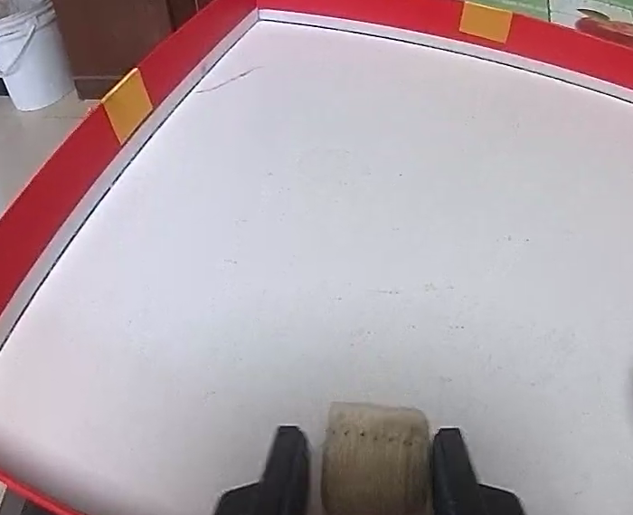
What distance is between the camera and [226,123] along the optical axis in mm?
224

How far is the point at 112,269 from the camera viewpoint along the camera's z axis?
0.17 m

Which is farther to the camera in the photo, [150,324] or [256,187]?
[256,187]

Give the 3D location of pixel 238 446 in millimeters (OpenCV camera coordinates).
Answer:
(-21, 48, 137)

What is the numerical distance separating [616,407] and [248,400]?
10.5 centimetres

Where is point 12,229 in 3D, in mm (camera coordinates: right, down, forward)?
(-95, -10, 156)

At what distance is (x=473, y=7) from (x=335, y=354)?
193 millimetres

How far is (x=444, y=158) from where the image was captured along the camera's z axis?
21.1 centimetres

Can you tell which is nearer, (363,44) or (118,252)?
(118,252)

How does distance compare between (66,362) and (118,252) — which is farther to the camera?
(118,252)

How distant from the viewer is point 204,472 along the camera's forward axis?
0.13 metres

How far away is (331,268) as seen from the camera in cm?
17.5

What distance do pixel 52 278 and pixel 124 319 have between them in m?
0.03

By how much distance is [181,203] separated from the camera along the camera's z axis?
0.638ft

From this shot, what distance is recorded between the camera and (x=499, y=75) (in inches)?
10.01

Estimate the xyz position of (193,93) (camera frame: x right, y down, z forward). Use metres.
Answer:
(-0.056, -0.073, 0.239)

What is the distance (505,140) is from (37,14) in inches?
68.57

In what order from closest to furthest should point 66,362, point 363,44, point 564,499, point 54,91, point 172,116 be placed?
point 564,499 → point 66,362 → point 172,116 → point 363,44 → point 54,91

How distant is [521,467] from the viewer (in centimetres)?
13.1

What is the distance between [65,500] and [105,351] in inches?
1.80

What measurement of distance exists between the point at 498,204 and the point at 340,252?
6.3cm

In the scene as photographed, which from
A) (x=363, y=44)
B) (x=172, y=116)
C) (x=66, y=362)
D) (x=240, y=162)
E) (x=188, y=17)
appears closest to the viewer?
(x=66, y=362)

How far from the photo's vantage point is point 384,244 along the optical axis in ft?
0.59
